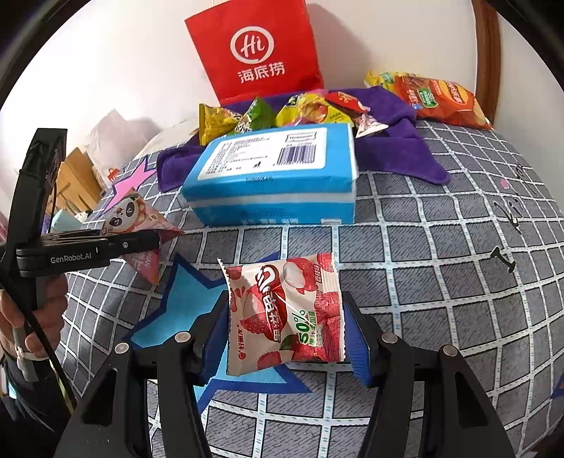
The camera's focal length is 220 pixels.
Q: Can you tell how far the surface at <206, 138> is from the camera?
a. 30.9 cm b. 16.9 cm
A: a. 30.9 cm
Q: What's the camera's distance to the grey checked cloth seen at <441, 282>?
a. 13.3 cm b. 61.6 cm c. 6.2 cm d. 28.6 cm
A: a. 13.3 cm
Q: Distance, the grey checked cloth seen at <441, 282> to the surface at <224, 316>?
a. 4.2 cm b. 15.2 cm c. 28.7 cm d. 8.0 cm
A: b. 15.2 cm
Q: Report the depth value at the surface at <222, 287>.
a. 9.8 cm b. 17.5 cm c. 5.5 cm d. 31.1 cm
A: b. 17.5 cm
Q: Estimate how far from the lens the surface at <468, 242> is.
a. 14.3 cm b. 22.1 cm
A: a. 14.3 cm
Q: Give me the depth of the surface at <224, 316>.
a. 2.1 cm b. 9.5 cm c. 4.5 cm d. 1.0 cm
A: b. 9.5 cm
